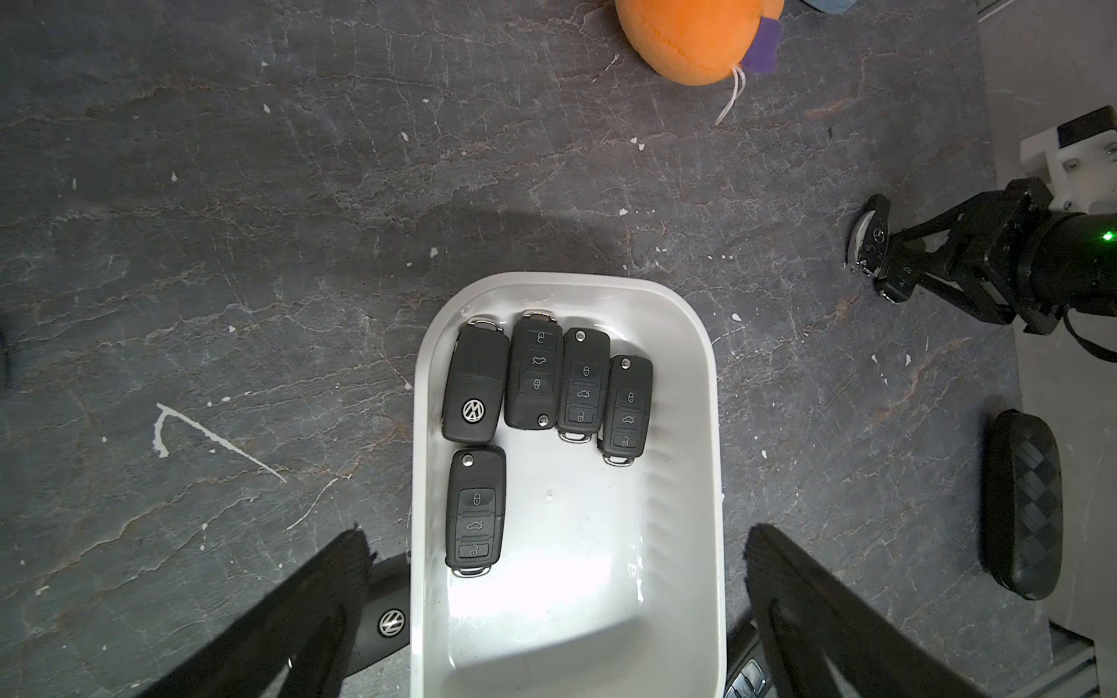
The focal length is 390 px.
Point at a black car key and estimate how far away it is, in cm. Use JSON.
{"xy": [475, 498], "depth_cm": 22.1}
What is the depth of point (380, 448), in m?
0.226
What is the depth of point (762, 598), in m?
0.089
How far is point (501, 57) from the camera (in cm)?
26.3
